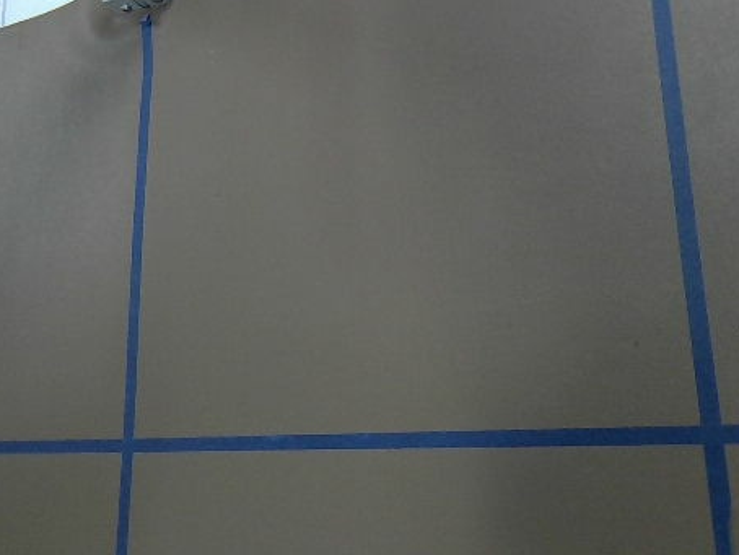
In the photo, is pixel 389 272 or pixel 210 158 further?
pixel 210 158

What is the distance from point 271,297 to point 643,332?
0.815 feet

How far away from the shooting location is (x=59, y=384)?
0.59 meters

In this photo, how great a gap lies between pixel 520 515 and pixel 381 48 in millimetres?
330

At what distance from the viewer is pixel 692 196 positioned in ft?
1.46

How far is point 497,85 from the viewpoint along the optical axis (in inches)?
19.87

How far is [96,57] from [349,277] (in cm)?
33.1

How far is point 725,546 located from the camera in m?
0.41

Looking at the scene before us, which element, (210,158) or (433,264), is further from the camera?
(210,158)

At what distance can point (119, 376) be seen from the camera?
1.886ft

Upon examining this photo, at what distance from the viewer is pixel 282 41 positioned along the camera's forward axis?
1.902ft

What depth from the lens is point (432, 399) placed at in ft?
1.57

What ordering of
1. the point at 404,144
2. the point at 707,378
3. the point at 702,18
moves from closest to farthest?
the point at 707,378 < the point at 702,18 < the point at 404,144

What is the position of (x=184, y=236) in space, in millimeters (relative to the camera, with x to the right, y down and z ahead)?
(-144, -32, 578)

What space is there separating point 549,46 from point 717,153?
127 mm

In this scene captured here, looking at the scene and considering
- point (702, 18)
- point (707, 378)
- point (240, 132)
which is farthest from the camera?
point (240, 132)

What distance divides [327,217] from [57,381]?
26.4cm

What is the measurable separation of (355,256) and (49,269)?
283 mm

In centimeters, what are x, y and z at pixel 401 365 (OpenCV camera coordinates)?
(2.0, 5.7, 49.1)

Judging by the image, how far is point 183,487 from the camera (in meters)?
0.53

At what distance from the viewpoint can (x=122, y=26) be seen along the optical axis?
64.8 centimetres

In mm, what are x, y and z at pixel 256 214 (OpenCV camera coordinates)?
(-85, -48, 557)
